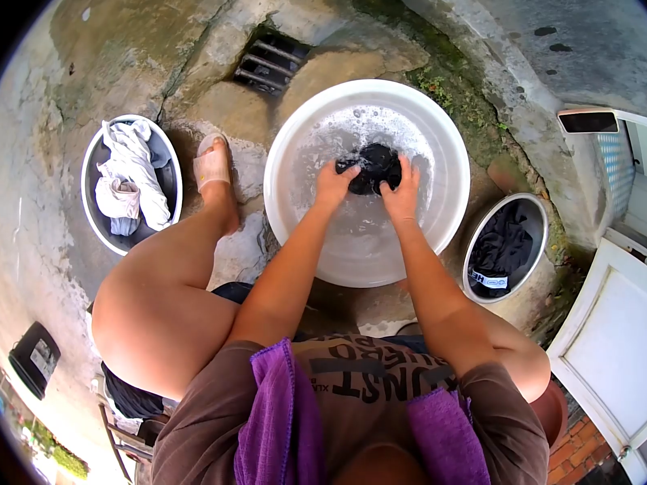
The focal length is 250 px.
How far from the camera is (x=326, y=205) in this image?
16.59 inches

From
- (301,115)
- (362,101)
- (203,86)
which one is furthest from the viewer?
(203,86)

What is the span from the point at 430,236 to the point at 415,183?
12.9 centimetres

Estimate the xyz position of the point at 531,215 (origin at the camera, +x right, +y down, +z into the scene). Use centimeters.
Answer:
(66.9, -9.1, 59.8)

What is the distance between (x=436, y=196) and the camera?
513mm

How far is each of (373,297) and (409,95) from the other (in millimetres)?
574

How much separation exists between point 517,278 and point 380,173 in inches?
25.71

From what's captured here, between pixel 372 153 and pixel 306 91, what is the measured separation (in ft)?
0.802

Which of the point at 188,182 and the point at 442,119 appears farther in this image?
the point at 188,182

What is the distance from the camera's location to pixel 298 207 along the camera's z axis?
49.3 centimetres

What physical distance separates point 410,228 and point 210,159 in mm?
469

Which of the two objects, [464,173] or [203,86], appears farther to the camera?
[203,86]

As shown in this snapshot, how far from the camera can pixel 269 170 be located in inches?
15.82

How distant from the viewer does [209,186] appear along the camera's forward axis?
523 millimetres

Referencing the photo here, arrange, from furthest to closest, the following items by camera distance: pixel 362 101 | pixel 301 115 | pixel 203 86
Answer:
pixel 203 86, pixel 362 101, pixel 301 115

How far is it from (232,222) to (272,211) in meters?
0.191

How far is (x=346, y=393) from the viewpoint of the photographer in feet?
0.641

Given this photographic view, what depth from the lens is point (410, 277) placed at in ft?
1.369

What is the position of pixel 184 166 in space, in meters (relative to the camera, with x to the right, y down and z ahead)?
(-0.365, -0.195, 0.557)

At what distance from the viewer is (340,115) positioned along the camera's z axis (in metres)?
0.430

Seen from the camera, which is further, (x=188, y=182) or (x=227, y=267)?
(x=227, y=267)

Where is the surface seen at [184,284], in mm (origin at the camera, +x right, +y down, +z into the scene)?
(-158, 47, 249)

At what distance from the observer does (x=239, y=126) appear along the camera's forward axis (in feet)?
1.783
